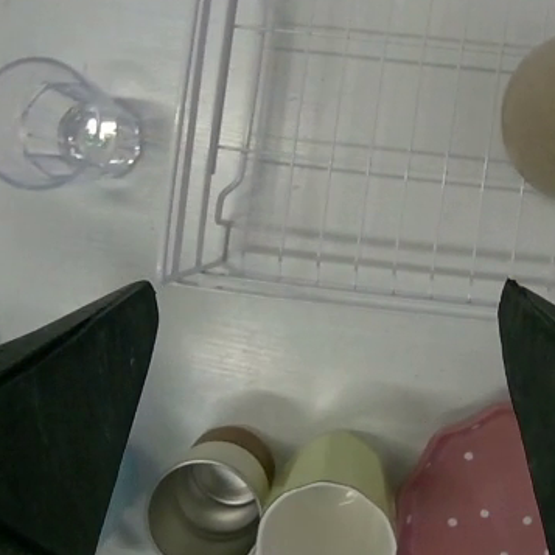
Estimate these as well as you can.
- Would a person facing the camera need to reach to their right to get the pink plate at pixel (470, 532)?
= no
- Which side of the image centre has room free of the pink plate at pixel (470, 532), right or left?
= left
